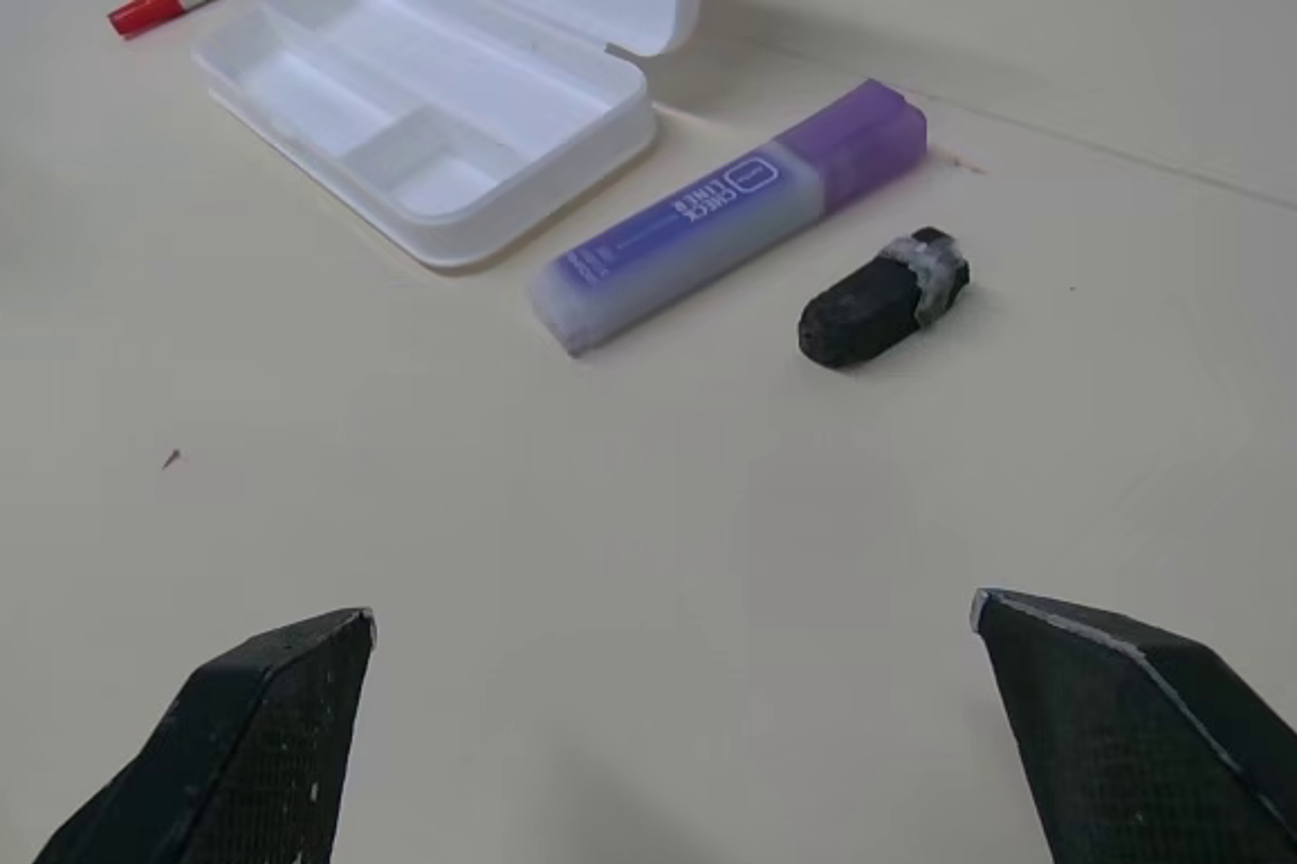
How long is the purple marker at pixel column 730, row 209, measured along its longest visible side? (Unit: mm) about 115 mm
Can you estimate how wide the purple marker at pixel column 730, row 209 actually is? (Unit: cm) about 2.4 cm
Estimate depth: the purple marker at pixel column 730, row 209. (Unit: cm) about 22.6 cm
